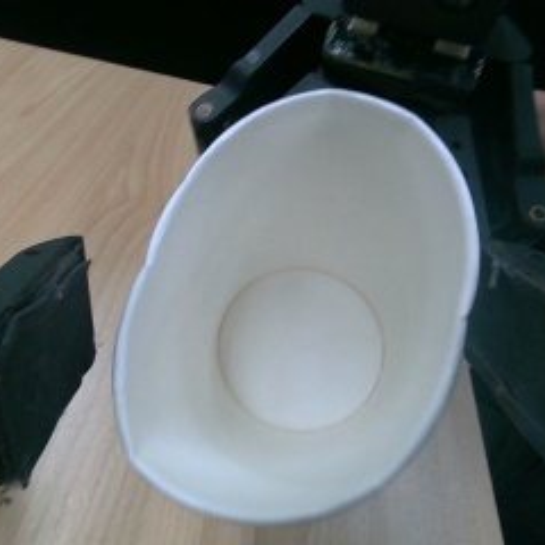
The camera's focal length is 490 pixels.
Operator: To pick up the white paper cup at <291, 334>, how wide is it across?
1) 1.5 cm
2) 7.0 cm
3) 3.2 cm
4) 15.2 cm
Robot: 2
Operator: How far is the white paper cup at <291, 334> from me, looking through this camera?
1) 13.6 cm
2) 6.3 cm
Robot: 1
